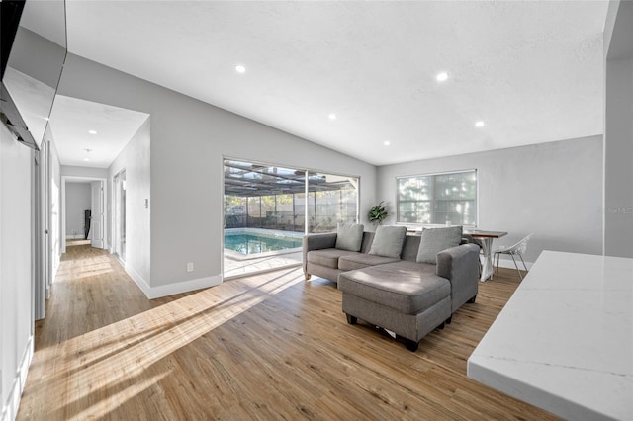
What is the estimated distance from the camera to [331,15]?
2178mm

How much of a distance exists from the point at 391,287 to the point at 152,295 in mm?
2920

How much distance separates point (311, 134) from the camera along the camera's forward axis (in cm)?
497

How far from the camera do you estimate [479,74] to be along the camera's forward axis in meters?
2.82

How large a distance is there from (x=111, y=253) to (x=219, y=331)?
565cm

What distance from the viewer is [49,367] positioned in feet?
6.52

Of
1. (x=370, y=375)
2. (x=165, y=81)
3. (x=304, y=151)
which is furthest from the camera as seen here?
(x=304, y=151)

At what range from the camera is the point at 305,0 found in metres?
2.06

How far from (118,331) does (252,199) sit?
112 inches

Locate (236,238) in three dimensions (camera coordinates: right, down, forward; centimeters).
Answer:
(-146, 52, 493)

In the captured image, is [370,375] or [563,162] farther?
[563,162]

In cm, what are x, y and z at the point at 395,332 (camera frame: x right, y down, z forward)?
(65, 102, 224)

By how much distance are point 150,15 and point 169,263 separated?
270 centimetres

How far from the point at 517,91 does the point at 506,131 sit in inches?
52.3

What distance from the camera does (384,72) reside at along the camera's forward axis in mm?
2912

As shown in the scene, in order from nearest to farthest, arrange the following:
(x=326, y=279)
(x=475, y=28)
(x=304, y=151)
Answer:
(x=475, y=28) → (x=326, y=279) → (x=304, y=151)

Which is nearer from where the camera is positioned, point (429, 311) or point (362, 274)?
point (429, 311)

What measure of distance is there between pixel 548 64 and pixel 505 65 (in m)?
0.38

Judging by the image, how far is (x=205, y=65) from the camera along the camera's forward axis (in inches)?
116

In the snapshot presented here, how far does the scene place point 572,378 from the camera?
0.38 metres

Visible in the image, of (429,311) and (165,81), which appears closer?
(429,311)

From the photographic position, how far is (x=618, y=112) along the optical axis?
1.95 meters

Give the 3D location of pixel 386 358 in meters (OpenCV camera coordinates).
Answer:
(0.53, 1.13, 2.06)
